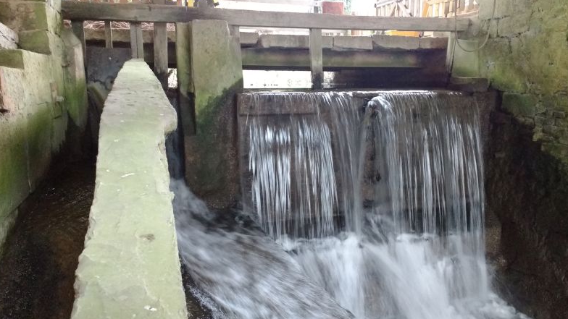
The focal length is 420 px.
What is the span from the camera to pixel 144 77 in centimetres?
315

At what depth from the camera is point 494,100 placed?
4.90 m

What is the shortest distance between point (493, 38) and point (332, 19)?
6.30ft

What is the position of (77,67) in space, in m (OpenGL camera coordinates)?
(-1.98, 0.88, -4.02)

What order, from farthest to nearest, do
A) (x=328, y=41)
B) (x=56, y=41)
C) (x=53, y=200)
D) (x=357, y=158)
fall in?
1. (x=328, y=41)
2. (x=357, y=158)
3. (x=56, y=41)
4. (x=53, y=200)

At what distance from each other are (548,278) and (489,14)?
304 centimetres

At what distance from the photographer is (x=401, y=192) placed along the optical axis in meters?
4.58

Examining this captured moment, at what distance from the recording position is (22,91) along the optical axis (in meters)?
2.47

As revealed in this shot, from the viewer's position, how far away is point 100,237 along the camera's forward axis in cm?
125

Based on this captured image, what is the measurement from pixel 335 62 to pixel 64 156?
141 inches

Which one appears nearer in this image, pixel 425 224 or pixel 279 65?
pixel 425 224

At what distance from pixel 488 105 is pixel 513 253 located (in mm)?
1704

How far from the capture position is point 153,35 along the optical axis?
4642mm

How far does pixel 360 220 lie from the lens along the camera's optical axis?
14.8 ft

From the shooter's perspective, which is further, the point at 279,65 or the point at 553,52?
the point at 279,65

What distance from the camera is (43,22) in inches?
126

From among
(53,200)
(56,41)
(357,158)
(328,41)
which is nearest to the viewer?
(53,200)

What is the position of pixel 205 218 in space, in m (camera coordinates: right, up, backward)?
(-0.73, -0.55, -3.92)

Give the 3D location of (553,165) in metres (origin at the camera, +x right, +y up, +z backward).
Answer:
(2.75, -0.06, -4.32)

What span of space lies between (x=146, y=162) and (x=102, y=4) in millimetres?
3194

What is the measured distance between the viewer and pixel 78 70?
13.4ft

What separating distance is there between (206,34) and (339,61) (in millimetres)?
2226

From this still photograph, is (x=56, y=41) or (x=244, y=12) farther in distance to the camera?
(x=244, y=12)
